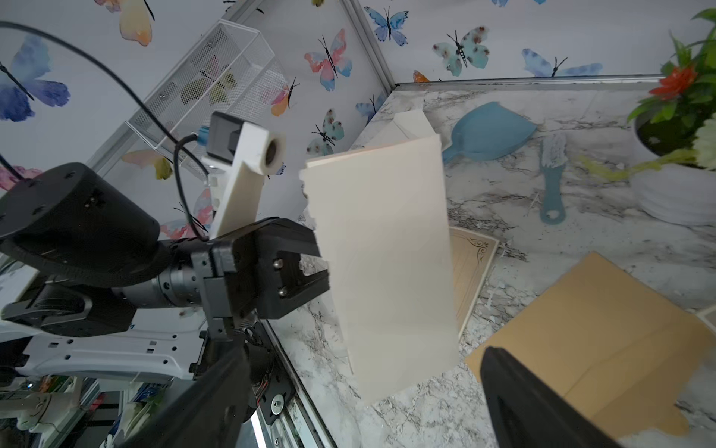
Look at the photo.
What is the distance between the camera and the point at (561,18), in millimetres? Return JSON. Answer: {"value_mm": 435}
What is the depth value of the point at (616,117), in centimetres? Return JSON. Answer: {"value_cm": 40.1}
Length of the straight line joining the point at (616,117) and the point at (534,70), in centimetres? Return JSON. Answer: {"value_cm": 19.2}
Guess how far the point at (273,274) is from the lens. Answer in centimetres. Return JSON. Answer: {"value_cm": 17.9}
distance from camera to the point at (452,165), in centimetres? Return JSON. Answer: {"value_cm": 52.7}
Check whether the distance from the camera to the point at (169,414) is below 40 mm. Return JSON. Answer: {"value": false}
